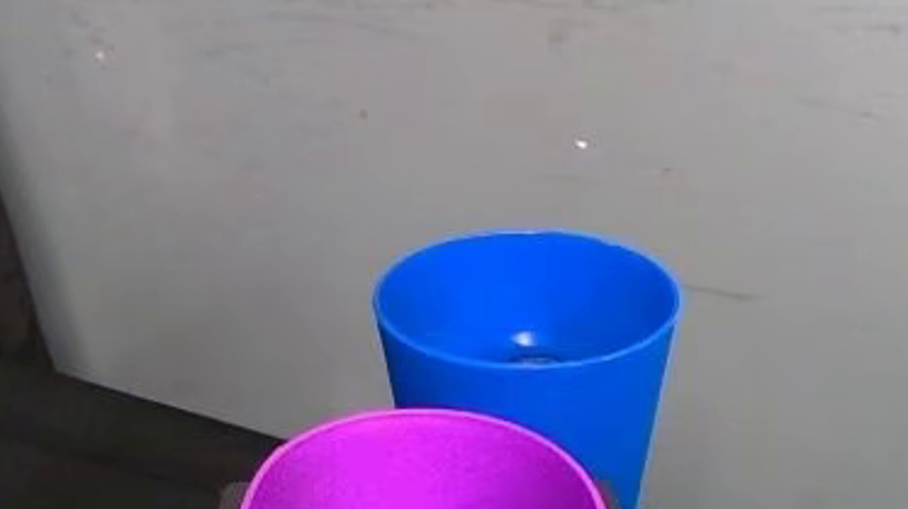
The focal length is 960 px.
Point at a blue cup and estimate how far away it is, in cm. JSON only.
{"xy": [539, 329], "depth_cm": 23.1}
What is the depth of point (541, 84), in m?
0.599
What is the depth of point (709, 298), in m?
0.605
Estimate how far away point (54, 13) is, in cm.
79.6
